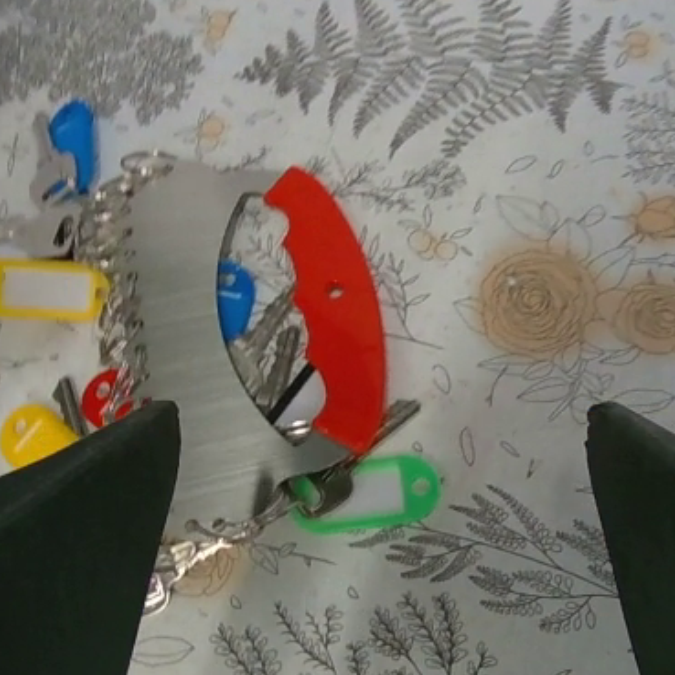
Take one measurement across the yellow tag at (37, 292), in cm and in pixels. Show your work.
True size ≈ 2.1 cm
Edges: (36, 317), (39, 260)
Apparent size = √((39 - 36)² + (317 - 260)²) = 57 px
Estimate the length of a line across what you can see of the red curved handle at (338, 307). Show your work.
True size ≈ 2.7 cm
Edges: (304, 315), (377, 299)
Apparent size = √((377 - 304)² + (315 - 299)²) = 75 px
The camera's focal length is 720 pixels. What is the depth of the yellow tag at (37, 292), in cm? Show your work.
Depth = focal length × true size / apparent size = 720 × 2.1 / 57 = 26.5 cm
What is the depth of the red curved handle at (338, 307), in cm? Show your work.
Depth = focal length × true size / apparent size = 720 × 2.7 / 75 = 25.9 cm
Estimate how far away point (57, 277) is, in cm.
26.7
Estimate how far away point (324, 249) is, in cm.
26.3
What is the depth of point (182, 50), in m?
0.317
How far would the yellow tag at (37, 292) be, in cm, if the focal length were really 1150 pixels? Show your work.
Depth = focal length × true size / apparent size = 1150 × 2.1 / 57 = 42.4 cm
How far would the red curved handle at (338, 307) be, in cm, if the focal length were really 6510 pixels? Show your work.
Depth = focal length × true size / apparent size = 6510 × 2.7 / 75 = 234.4 cm
